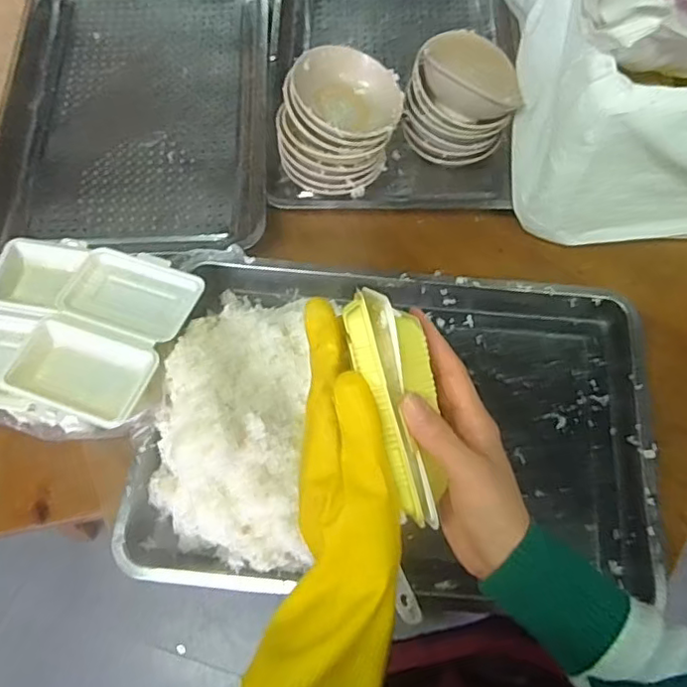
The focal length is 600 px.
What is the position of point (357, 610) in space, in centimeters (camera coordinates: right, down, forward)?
(0.9, 15.7, 36.4)

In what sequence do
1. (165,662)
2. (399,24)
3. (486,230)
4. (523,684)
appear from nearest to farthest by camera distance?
1. (523,684)
2. (486,230)
3. (399,24)
4. (165,662)

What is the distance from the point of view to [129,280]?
0.77m

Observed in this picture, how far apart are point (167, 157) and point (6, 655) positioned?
1301 mm

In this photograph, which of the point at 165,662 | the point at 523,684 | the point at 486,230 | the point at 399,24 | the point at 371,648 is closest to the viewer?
the point at 371,648

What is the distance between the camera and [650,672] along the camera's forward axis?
34.8 cm

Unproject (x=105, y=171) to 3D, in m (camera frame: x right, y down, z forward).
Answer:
(-0.359, -0.262, 0.911)

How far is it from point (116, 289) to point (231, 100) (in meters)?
0.38

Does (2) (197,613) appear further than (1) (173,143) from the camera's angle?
Yes

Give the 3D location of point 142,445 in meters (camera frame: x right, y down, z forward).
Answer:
(-0.233, 0.117, 0.713)

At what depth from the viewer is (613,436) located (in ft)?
2.49

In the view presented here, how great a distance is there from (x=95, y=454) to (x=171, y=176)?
1.838 feet

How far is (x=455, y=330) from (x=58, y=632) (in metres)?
1.31

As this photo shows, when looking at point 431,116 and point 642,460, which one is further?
point 431,116

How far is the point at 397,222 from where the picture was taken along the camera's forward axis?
0.88m

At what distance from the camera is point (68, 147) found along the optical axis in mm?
923

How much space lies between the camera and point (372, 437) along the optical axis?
37.1 centimetres

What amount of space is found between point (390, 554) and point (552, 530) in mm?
426

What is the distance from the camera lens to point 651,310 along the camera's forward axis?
833mm

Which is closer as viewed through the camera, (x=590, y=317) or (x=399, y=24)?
(x=590, y=317)

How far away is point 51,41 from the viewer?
3.268 ft

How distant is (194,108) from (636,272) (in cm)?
71.6

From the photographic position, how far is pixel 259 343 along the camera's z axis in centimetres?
73.4
